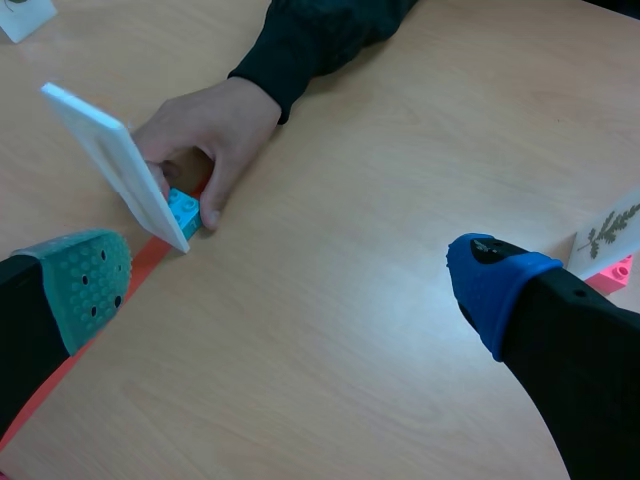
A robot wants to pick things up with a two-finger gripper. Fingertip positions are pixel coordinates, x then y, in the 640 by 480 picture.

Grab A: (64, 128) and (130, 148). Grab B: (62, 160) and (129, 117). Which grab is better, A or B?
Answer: B

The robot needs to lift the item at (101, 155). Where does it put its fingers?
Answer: [[87, 163], [127, 127]]

